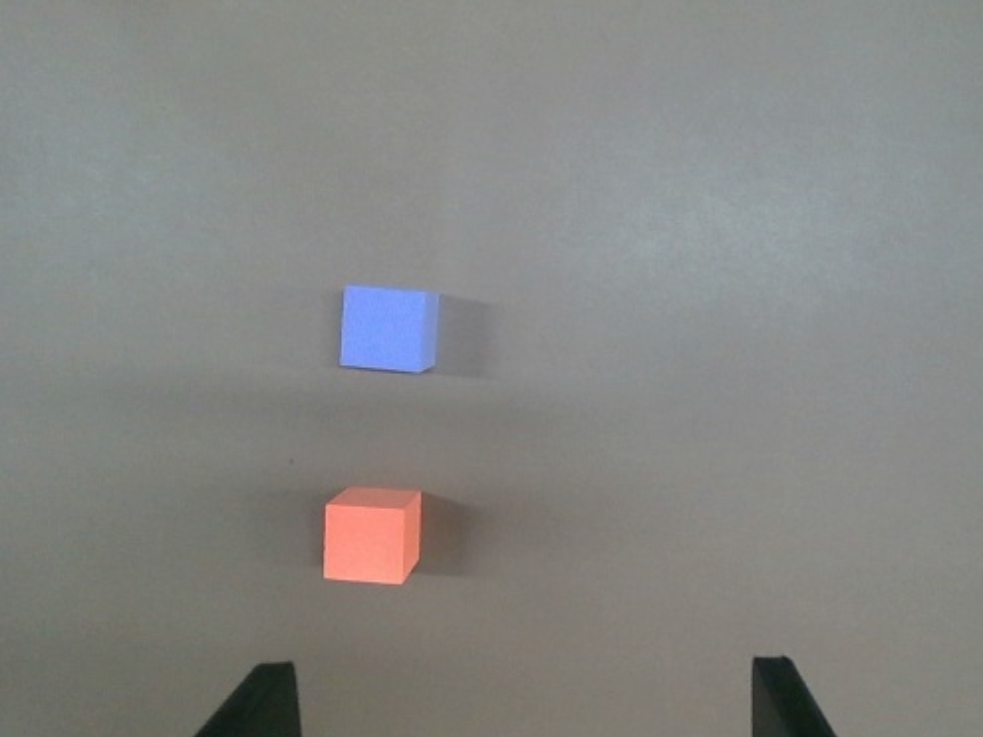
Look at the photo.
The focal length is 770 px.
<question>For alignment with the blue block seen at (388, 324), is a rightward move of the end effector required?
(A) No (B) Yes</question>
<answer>A</answer>
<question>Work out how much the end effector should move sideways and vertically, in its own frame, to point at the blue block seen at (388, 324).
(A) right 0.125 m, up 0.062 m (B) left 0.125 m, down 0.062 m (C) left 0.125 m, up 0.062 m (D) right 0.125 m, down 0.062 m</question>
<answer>C</answer>
